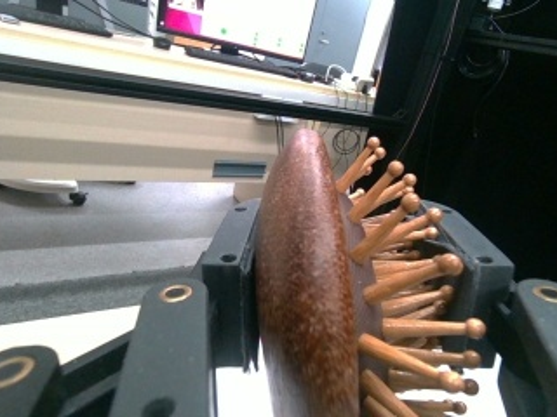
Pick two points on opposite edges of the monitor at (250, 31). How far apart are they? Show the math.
True size: about 59.4 cm
Opposite edges: (162, 31), (308, 31)
Size in the image = 308 - 162 = 146 px
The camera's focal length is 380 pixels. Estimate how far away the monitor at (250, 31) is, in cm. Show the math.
Distance from the camera = focal length * true size / size in the image = 380 * 59.4 / 146 = 154.6 cm
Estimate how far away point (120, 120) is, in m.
1.166
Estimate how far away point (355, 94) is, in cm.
153.2
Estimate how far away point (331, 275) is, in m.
0.070
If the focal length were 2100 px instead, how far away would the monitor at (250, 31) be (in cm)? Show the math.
Distance from the camera = focal length * true size / size in the image = 2100 * 59.4 / 146 = 854.4 cm
